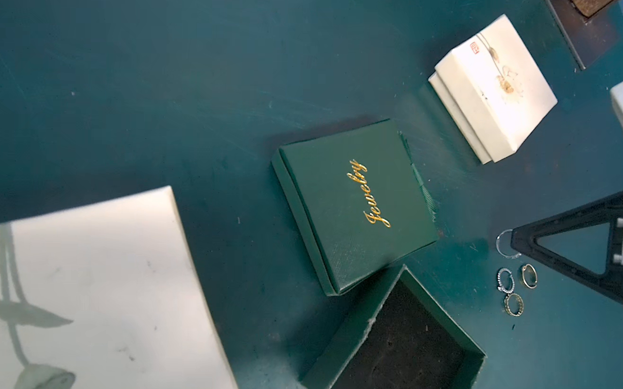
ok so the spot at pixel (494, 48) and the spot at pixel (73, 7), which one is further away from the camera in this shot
The spot at pixel (494, 48)
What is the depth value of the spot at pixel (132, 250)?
5.2in
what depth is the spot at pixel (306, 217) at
6.8in
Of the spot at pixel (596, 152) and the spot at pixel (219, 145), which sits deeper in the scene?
The spot at pixel (596, 152)
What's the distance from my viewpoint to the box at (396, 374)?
6.6in
